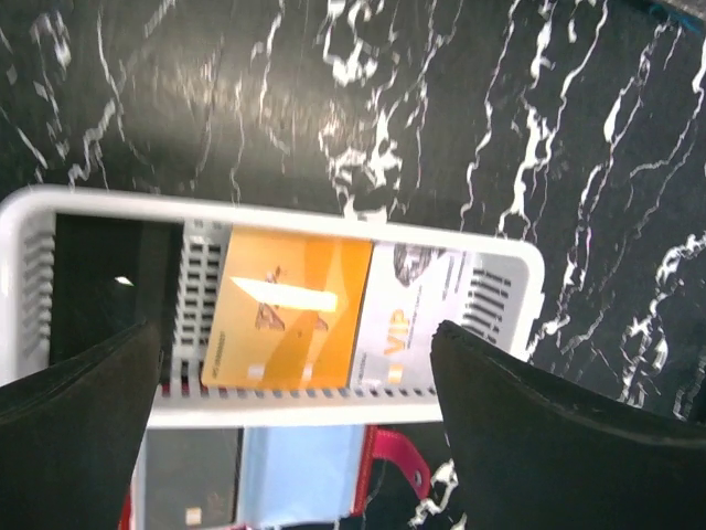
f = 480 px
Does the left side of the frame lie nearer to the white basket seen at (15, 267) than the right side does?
yes
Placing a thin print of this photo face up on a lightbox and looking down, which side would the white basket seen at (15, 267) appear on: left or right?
left
